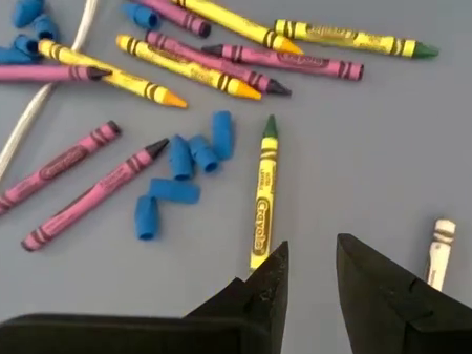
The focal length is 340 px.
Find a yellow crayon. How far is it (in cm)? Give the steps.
Pixel: (135, 84)
Edge pixels: (39, 45), (187, 106)
Apparent span = √((187 - 39)² + (106 - 45)²) = 160 px
True span ≈ 9.3 cm
Distance = focal length × true span / apparent span = 340 × 9.3 / 160 = 19.8 cm
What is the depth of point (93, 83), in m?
0.198
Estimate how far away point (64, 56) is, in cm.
18.9
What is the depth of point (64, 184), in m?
0.185
